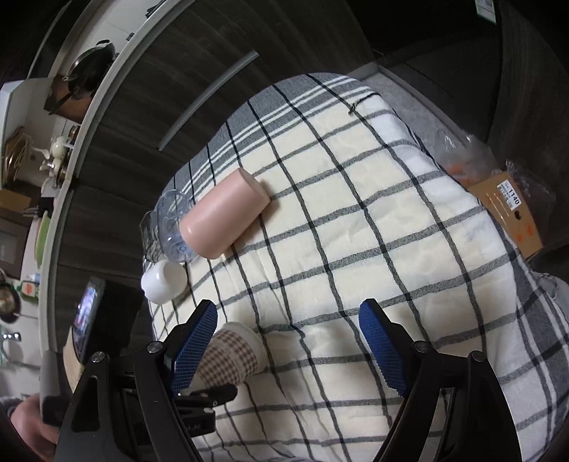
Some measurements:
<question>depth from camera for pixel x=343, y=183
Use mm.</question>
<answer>224 mm</answer>
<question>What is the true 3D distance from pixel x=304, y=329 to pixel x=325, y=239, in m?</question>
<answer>0.095 m</answer>
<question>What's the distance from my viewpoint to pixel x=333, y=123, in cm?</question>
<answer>24.5 cm</answer>
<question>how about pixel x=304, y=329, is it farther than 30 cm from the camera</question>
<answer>nope</answer>
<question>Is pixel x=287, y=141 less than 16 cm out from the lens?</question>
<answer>nope</answer>
